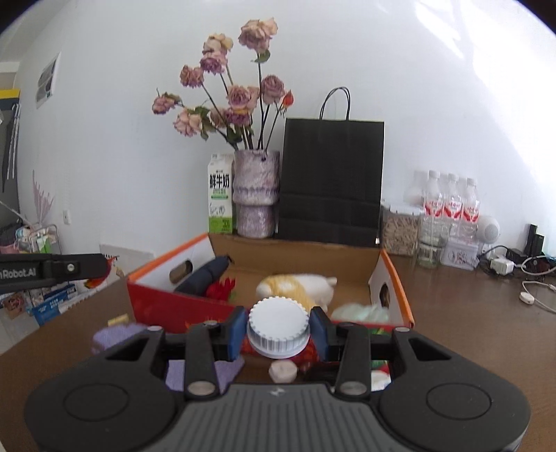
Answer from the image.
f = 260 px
What's the depth of the spot at (399, 211) in this frame?

It's roughly 22.3 inches from the lens.

For this image, determine the depth of the spot at (142, 100).

31.2 inches.

Which is closest to the camera between the spot at (277, 254) and the spot at (333, 182)?

the spot at (277, 254)

please estimate depth for the spot at (358, 94)

Estimated at 23.7 inches.

What's the depth to the spot at (433, 321)?

Its depth is about 13.0 inches.

Please tell me the depth of the spot at (423, 191) as seen from the camera.

It's about 23.8 inches away.

